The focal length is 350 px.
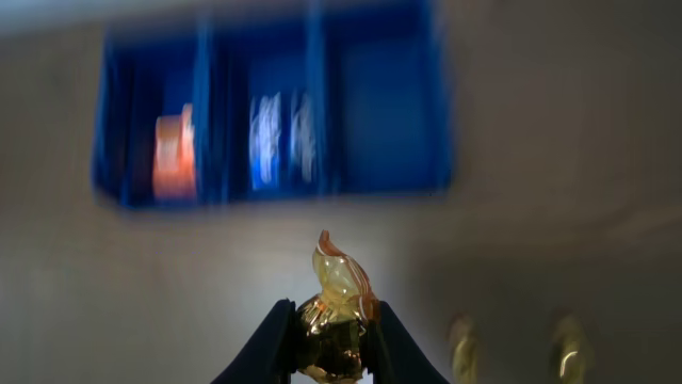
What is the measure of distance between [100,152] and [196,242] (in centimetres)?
11.6

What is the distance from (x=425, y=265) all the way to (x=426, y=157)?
9.9 cm

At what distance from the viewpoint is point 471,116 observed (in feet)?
1.088

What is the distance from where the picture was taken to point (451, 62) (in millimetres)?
346

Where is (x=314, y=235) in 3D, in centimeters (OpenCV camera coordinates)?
(-2.3, 3.7, 32.9)

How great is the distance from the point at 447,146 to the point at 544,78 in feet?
0.458

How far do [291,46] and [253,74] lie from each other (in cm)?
5.0

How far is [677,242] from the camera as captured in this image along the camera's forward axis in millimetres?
283

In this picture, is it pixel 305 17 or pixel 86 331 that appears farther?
pixel 86 331

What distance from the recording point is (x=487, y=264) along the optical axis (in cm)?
30.1

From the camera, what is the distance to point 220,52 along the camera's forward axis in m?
0.309

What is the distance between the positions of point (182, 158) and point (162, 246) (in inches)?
3.63

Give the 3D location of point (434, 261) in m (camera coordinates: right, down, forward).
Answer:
(0.084, 0.059, 0.308)

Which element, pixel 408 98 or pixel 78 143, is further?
pixel 78 143

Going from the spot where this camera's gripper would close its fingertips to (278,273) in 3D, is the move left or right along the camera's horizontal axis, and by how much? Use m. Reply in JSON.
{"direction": "left", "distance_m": 0.057}

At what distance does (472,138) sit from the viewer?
32.7 cm

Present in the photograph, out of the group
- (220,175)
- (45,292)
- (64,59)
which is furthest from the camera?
(64,59)

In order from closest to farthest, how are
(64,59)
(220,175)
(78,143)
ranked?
1. (220,175)
2. (78,143)
3. (64,59)

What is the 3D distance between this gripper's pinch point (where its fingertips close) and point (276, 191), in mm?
223

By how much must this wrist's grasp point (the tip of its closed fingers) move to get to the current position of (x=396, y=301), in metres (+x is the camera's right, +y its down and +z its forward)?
(0.050, 0.062, 0.206)

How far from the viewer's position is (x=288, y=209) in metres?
0.339

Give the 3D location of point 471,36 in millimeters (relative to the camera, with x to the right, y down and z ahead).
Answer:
(133, -159, 348)

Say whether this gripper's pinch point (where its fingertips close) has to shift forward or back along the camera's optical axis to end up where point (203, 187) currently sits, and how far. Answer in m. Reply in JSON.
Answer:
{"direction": "forward", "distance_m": 0.190}

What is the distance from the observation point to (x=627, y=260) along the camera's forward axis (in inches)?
11.24

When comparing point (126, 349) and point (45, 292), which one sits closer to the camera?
point (126, 349)

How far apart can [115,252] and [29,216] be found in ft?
0.393

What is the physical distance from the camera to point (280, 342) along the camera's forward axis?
0.069 m
